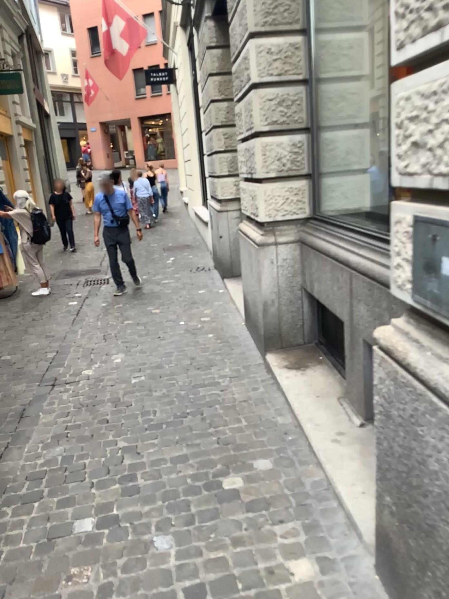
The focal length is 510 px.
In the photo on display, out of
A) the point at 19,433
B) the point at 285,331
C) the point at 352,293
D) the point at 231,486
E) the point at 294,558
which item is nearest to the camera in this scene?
the point at 294,558

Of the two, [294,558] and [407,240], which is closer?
[407,240]

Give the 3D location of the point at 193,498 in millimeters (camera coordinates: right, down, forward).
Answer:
(-143, 912, 2336)

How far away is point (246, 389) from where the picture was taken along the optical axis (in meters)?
3.45

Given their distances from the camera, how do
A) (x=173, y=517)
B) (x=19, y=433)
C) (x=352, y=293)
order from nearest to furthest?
(x=173, y=517) < (x=352, y=293) < (x=19, y=433)

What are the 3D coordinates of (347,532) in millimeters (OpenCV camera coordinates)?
(488, 922, 2018)

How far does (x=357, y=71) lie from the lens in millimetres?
3594

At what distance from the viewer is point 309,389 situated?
3252 mm

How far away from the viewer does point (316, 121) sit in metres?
3.60

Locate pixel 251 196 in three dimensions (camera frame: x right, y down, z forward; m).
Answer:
(0.20, -0.78, 3.83)

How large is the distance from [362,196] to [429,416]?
2.83 meters

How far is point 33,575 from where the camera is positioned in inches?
77.2

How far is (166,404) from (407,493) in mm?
2105

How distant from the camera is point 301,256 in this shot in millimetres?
3742

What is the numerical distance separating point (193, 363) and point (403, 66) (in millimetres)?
3069

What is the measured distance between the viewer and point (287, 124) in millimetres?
3526

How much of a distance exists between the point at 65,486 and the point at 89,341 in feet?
7.99

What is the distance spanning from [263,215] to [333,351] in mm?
1120

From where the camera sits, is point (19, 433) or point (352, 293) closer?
point (352, 293)

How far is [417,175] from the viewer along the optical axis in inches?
51.5

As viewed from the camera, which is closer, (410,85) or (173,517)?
(410,85)

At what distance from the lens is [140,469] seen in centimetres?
261

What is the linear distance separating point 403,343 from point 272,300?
2.41m
